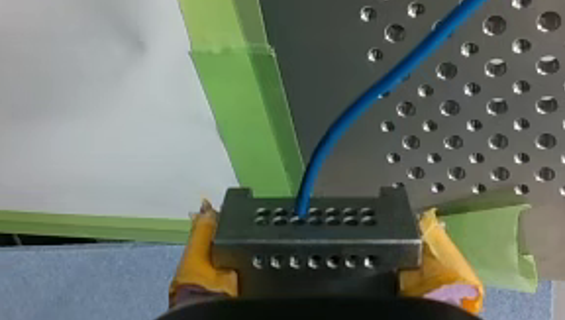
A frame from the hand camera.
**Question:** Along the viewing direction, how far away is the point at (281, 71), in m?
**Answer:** 0.285 meters

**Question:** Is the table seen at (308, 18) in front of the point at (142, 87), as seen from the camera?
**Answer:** yes

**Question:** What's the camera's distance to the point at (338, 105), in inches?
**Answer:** 11.4 inches

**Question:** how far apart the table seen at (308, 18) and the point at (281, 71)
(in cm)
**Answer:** 3.3 centimeters

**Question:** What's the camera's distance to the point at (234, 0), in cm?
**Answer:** 26.7 centimeters

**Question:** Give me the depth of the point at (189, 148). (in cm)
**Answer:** 34.3 centimeters

